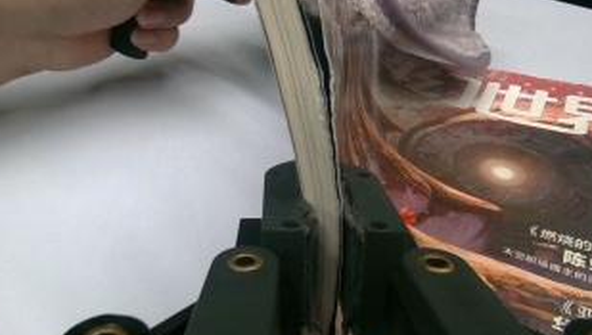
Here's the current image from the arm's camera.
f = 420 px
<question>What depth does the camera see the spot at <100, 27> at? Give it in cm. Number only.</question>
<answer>22.8</answer>
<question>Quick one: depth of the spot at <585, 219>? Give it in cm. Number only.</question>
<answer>18.8</answer>
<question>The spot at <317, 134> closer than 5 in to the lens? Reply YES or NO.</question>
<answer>YES</answer>
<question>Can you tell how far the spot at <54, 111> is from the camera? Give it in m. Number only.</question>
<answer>0.255</answer>
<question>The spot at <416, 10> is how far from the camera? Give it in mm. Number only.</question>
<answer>244</answer>
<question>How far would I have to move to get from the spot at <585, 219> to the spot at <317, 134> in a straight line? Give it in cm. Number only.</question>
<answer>16.5</answer>
